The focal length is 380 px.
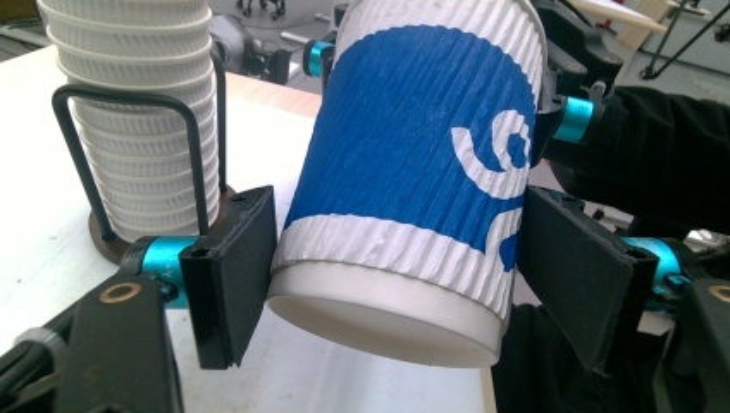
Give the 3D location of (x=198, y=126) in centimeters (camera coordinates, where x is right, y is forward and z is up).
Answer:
(-10.1, 22.7, 4.9)

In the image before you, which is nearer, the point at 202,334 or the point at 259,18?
the point at 202,334

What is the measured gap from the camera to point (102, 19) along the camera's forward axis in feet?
0.56

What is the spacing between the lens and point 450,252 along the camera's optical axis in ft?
0.23

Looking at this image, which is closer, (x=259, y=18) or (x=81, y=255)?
(x=81, y=255)

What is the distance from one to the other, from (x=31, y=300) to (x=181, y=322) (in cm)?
9.0

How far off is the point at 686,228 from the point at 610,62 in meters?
0.30

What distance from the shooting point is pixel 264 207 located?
89 millimetres

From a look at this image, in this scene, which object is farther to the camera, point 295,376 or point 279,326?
point 279,326

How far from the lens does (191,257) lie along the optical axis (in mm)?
69

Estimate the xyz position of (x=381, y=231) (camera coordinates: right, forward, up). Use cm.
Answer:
(0.3, 7.0, -0.5)

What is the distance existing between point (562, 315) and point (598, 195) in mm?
333

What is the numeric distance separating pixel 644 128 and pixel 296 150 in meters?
0.33

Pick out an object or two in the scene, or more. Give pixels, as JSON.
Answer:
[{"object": "wire holder", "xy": [129, 98]}]

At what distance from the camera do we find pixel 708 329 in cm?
5.5

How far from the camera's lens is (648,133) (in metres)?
0.31

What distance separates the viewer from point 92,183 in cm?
22.9

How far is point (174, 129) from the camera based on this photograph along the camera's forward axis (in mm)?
215
